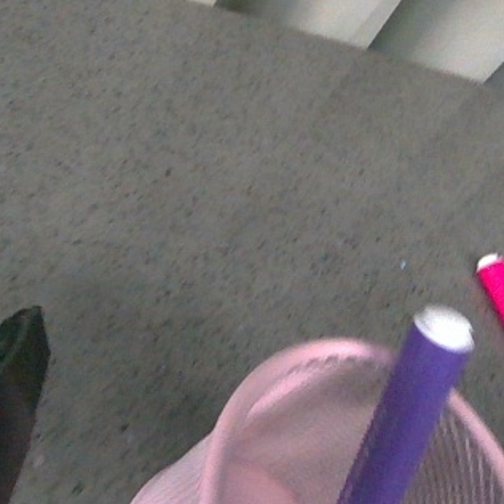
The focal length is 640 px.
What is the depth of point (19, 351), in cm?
8.8
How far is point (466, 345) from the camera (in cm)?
11.6
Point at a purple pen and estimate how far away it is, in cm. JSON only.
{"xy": [439, 342], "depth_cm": 11.7}
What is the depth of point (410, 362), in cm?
12.2
